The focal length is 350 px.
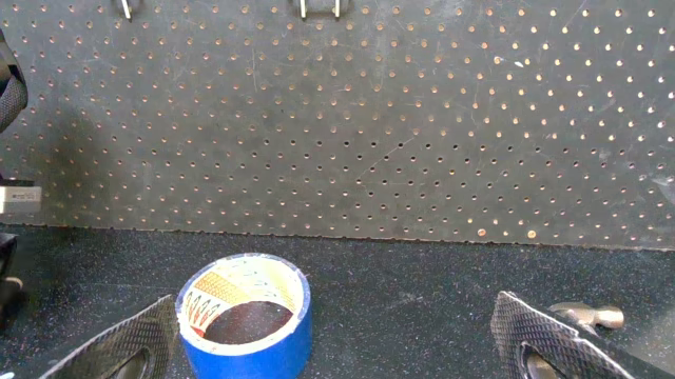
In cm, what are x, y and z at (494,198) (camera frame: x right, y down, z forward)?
(15.8, 0.6, 34.4)

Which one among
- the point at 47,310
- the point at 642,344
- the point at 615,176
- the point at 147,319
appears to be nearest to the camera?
the point at 147,319

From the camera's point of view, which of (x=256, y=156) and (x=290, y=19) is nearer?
(x=290, y=19)

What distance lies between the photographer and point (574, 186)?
1.098ft

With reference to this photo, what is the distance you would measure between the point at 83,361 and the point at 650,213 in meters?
0.46

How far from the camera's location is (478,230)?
35.9cm

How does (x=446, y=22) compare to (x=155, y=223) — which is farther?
(x=155, y=223)

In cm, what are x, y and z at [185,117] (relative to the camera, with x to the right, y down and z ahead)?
(-14.6, -7.3, 33.3)

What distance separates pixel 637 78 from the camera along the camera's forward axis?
0.29 metres

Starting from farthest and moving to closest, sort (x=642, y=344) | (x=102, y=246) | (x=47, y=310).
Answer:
(x=102, y=246) > (x=47, y=310) > (x=642, y=344)

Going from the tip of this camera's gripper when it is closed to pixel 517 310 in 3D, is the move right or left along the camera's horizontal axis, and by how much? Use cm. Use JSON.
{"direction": "right", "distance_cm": 4.6}

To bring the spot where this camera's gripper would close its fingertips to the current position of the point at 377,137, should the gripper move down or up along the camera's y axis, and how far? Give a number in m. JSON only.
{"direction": "up", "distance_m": 0.083}

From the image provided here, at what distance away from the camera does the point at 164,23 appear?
30.2 centimetres

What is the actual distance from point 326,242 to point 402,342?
5.33 inches

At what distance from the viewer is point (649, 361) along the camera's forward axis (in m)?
0.25

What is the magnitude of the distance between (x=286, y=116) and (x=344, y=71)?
0.223ft

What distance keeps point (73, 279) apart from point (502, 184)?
416mm

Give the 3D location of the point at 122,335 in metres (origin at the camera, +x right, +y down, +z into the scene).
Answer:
(-0.045, 0.030, 0.073)

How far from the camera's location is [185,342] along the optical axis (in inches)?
8.28

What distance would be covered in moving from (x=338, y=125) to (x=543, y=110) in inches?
7.29

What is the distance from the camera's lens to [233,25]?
11.78 inches

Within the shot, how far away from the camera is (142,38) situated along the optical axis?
0.31m

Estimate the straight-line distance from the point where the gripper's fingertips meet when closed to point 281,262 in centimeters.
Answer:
16.4

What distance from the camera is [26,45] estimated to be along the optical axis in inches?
12.64

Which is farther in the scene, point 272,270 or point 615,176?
point 615,176

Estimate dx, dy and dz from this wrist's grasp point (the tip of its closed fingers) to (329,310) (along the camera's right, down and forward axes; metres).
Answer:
(-0.005, 0.067, 0.187)

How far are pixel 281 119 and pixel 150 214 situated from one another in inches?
7.26
